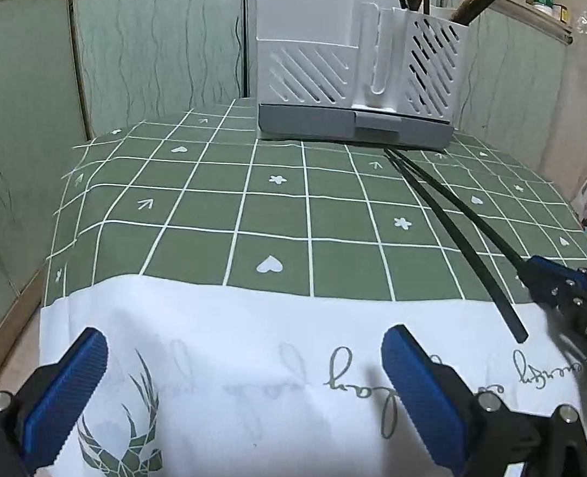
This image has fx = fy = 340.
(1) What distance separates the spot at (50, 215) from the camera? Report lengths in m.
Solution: roughly 0.663 meters
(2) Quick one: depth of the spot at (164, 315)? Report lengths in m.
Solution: roughly 0.157 meters
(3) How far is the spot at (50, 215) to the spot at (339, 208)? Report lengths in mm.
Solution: roughly 752 millimeters
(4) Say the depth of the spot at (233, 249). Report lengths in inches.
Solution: roughly 8.1 inches
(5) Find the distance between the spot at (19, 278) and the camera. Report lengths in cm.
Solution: roughly 55.6 centimeters
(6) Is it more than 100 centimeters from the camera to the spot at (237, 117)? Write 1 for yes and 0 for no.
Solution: 0
